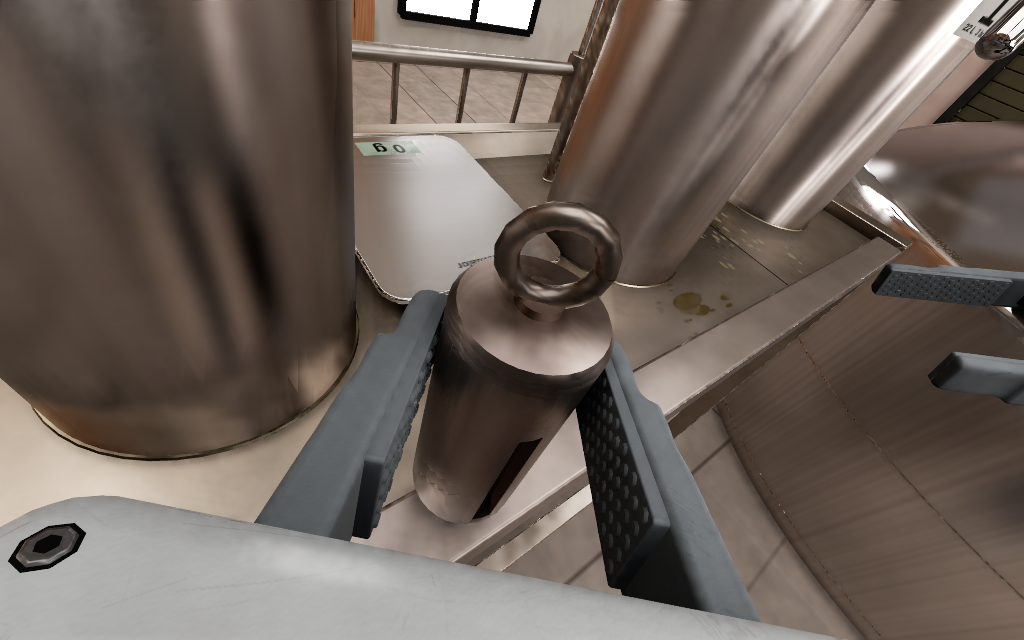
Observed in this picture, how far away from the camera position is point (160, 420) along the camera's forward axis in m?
0.172

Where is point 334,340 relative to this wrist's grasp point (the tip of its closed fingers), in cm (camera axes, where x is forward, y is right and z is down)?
(7.1, -9.6, 0.8)

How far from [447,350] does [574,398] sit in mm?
36

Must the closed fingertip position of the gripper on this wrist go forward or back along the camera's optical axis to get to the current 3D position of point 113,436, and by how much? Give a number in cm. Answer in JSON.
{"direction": "forward", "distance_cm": 3.0}

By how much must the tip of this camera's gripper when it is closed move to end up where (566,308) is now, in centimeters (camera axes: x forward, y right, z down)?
(-4.0, 1.4, -0.6)

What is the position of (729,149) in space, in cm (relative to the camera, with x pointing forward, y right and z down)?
(29.4, 15.8, -12.4)

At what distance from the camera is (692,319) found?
15.03 inches

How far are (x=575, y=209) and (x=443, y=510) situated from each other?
5.36 inches

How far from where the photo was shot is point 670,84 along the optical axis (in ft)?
0.896

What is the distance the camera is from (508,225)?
0.298 ft

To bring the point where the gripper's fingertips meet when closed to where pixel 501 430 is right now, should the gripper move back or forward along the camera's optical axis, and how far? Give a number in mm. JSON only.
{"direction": "back", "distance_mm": 34}

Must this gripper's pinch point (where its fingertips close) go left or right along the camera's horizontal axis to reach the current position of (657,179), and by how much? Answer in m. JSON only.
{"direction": "right", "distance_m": 0.112}

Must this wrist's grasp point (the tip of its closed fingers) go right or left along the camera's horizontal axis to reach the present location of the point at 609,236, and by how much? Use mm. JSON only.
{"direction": "right", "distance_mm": 21}

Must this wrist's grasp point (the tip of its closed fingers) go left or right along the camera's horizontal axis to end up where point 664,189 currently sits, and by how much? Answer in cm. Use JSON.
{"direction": "right", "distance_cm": 11.9}

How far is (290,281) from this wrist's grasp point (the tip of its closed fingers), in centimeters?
9.2

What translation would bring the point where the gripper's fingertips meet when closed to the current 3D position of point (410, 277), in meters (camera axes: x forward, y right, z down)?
(0.148, -0.075, -0.034)

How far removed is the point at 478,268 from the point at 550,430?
52 mm

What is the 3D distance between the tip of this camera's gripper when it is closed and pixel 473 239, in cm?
21.3

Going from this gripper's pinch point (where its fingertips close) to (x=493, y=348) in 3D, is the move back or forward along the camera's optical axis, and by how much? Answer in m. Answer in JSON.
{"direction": "back", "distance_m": 0.050}

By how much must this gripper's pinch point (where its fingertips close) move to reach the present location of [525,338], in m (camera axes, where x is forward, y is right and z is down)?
(-0.046, 0.003, 0.001)
